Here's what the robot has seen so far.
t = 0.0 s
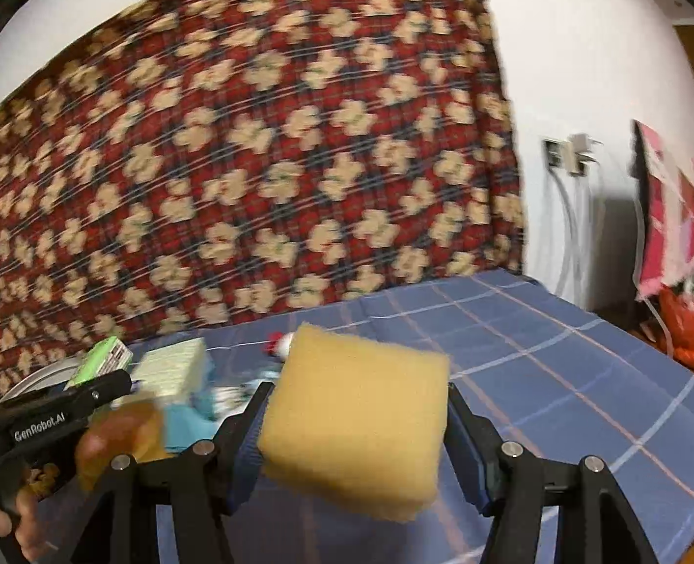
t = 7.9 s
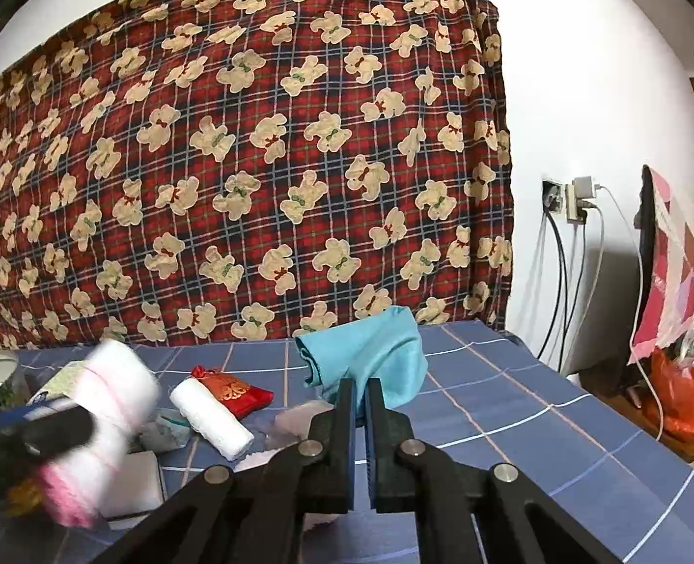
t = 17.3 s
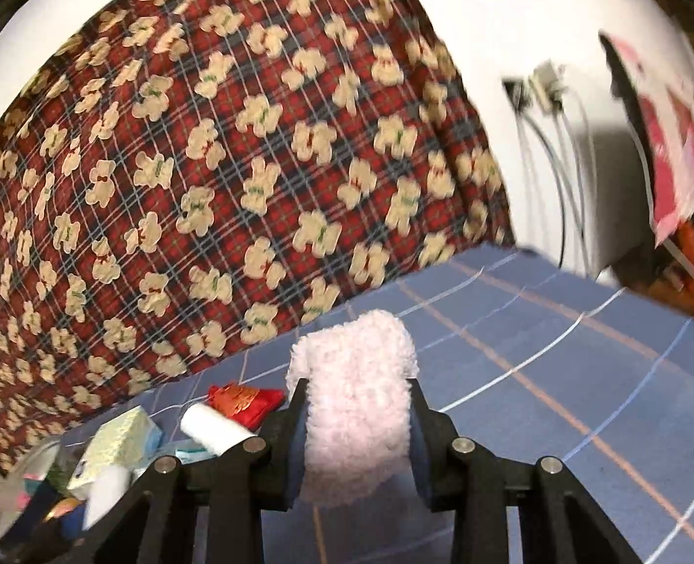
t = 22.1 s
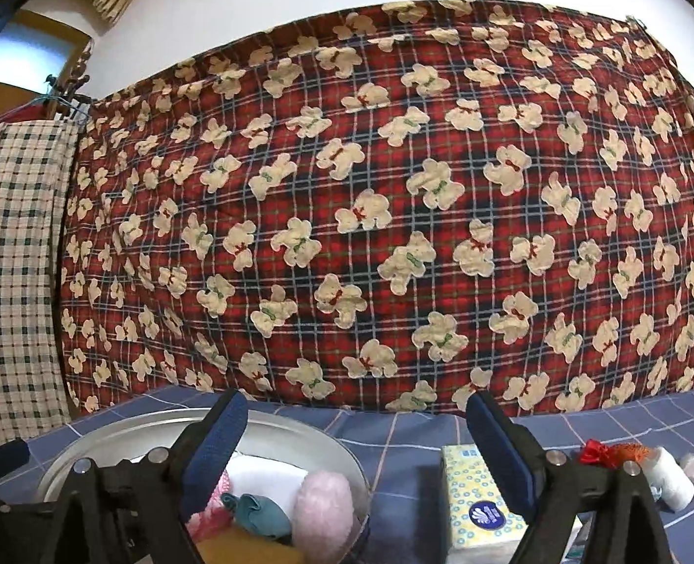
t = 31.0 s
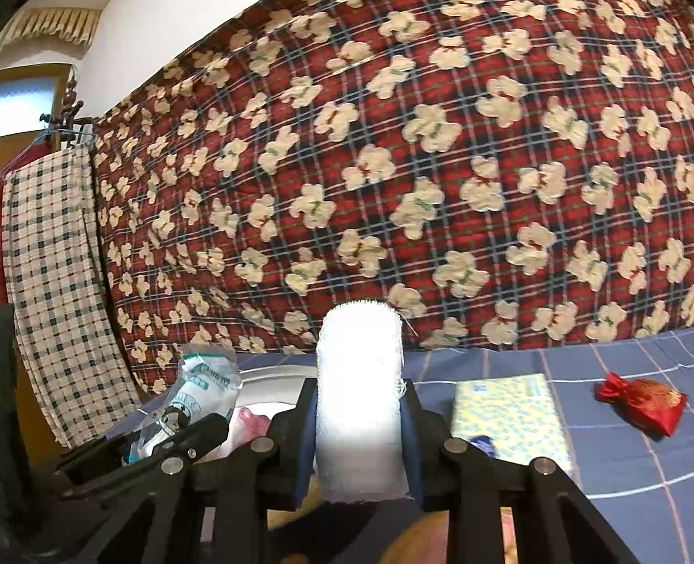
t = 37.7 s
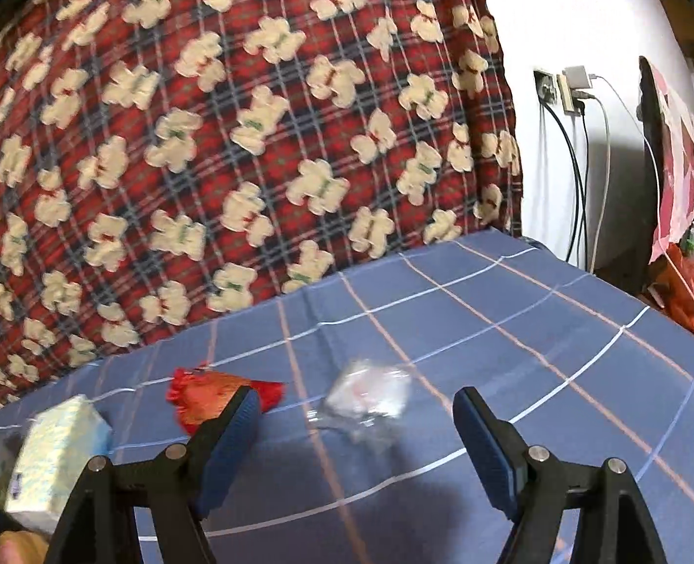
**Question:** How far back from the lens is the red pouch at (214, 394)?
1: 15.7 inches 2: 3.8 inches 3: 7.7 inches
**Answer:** 3

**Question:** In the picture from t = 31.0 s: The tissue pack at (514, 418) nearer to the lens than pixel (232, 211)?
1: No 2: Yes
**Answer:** 2

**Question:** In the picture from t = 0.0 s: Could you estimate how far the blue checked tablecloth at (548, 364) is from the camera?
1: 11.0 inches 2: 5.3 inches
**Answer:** 1

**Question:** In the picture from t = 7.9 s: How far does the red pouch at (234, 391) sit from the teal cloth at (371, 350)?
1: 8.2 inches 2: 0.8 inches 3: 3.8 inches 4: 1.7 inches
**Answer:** 1

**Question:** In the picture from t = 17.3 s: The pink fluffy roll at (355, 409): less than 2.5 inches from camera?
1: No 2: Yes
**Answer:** 1

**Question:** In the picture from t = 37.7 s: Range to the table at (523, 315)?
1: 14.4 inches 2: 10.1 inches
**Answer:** 2

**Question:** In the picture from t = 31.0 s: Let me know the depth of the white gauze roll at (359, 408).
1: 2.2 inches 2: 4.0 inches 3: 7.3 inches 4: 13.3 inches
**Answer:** 2

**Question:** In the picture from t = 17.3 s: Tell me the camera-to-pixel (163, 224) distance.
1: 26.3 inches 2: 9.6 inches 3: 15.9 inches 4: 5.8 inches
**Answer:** 3

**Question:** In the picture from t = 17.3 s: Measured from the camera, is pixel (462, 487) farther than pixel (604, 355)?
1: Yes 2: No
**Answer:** 2

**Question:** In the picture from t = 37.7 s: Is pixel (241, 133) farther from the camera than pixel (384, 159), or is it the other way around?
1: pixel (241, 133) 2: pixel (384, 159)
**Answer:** 2

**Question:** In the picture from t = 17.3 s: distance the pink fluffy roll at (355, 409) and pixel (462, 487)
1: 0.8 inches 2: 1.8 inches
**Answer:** 2

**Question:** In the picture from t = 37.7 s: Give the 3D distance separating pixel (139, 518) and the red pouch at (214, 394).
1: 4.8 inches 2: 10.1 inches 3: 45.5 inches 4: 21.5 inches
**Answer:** 1

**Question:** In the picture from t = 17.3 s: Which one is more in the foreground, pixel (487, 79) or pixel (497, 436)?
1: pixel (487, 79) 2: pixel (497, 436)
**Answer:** 2

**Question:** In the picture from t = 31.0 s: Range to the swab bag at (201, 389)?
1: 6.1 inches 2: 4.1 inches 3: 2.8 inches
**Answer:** 1

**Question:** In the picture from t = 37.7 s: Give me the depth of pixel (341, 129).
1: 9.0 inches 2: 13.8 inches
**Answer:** 2

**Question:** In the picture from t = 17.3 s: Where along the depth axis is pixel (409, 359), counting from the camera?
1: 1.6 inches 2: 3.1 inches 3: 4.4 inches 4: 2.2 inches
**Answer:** 3

